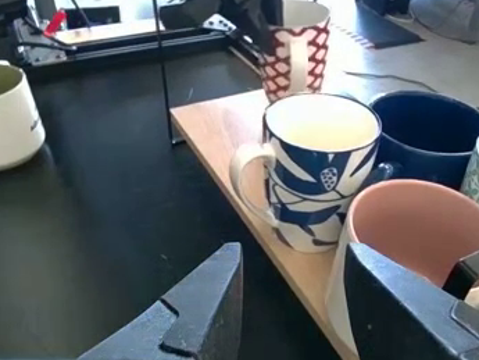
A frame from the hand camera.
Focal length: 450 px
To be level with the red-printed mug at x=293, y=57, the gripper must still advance 379 millimeters.
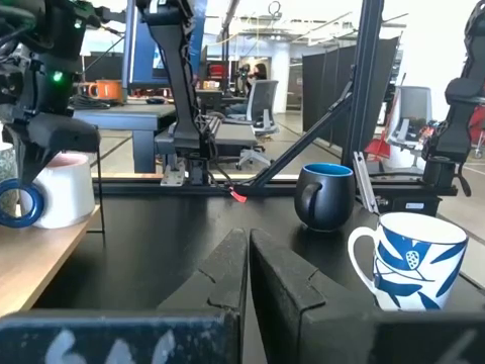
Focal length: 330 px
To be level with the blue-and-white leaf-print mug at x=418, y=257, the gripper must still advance 177 millimeters.
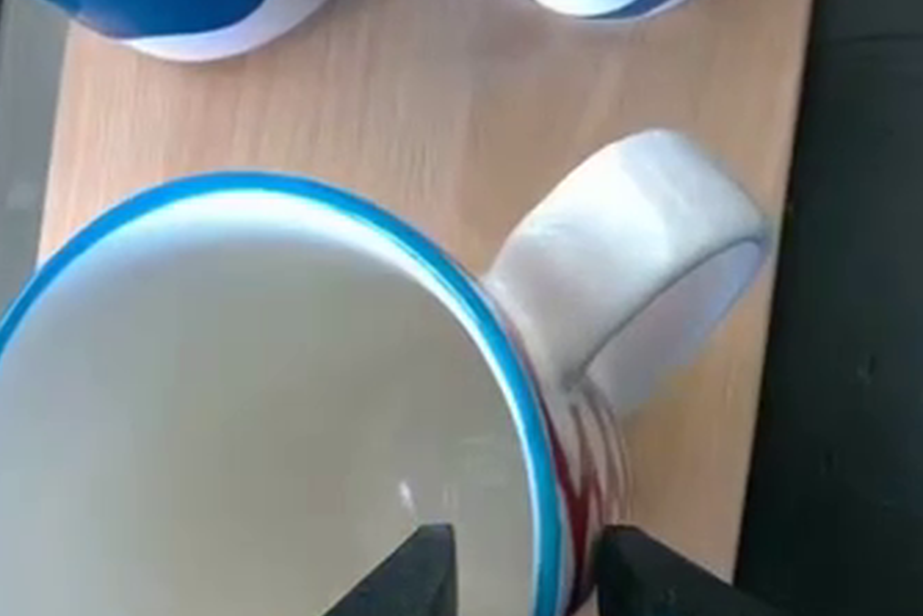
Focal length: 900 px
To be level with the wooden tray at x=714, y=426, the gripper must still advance 76 millimeters.
